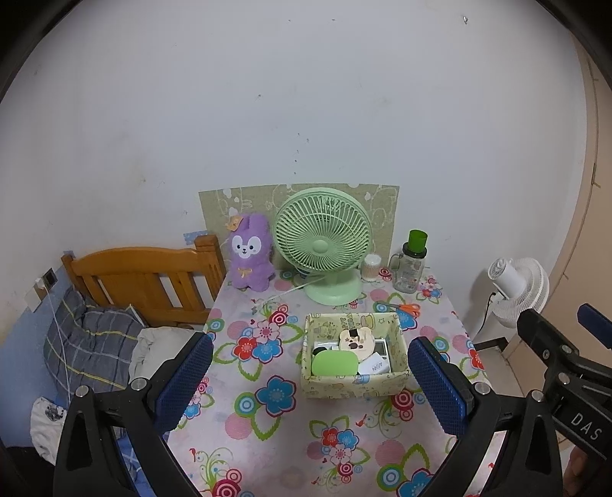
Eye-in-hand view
Which is closer to the camera if you compare the green-capped bottle at <411, 264> and the table at <267, 428>?
the table
What's the distance between the purple plush rabbit at <250, 258> and the spot at <184, 259>?
around 262 mm
Give me the range from the camera to the small cotton-swab jar at <371, 268>.
around 685 mm
Of the two, the green fan at <323, 245> and the patterned box at <354, 382>, which one is farther back?
the green fan
